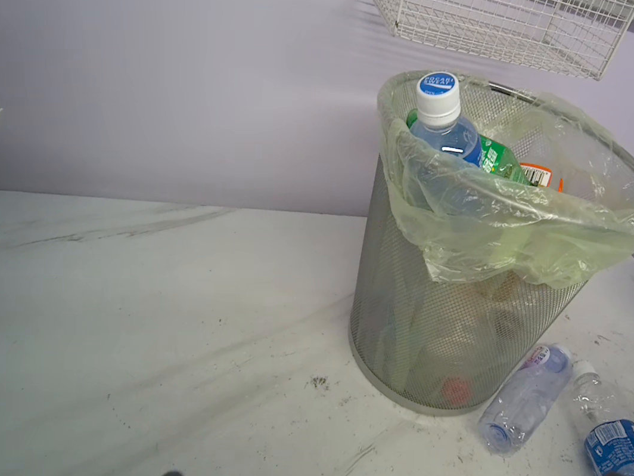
Of point column 357, row 47 and point column 594, row 433, which one is farther from the camera? Answer in JSON.
=> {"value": "point column 357, row 47"}
Point column 227, row 174 and point column 594, row 433: distance (millimeters)? No need to be exact. Answer in JSON.
=> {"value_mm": 606}
I want the one farther from the camera, point column 157, row 139 or point column 347, row 455. Answer in JSON.
=> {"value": "point column 157, row 139"}
Checking: how far is point column 328, row 365 from my camera right now (millimeters)? No need to be exact. Answer in JSON.
=> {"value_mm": 476}
camera to point column 227, row 174 distance pls
Report lengths in millimeters. No need to be exact. Answer in JSON.
=> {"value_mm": 677}
distance camera point column 416, row 153
Report lengths in millimeters. No need to be exact. Answer in JSON.
=> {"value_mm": 276}
